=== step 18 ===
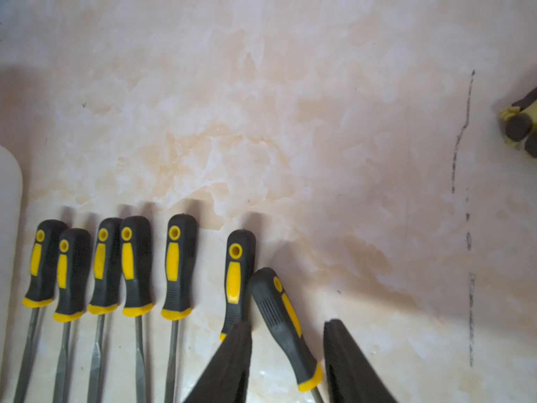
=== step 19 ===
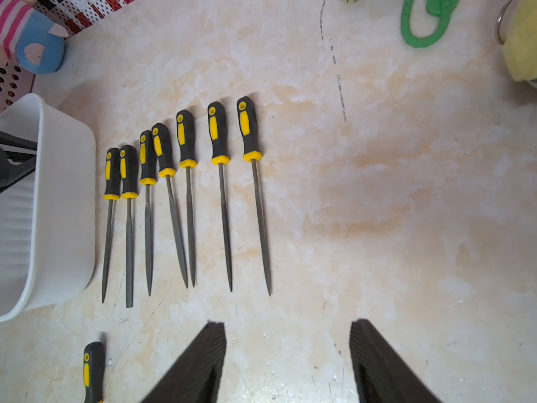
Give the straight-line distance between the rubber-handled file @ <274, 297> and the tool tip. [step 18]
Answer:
roughly 1.3 inches
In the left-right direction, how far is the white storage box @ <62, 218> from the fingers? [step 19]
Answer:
left 9.9 inches
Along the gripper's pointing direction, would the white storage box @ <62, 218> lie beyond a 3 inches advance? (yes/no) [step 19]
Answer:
yes
